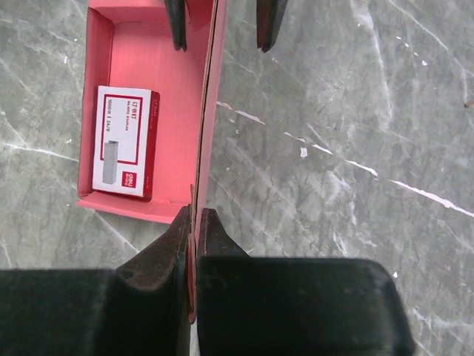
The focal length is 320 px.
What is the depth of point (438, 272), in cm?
25.7
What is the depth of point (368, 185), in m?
0.254
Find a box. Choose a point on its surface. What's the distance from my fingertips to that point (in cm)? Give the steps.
Where the fingertips would meet: pixel (200, 217), depth ≈ 14.9 cm
Box: pixel (127, 113), depth ≈ 20.3 cm
Forward = object depth - fingertip depth = 20.3 - 14.9 = 5.4 cm
Right of the fingertips ≈ -4.8 cm
Down from the fingertips ≈ -5.9 cm
Straight-line distance = √(forward² + right² + down²) = √(5.4² + (-4.8)² + (-5.9)²) = 9.3 cm
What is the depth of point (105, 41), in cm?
20.7
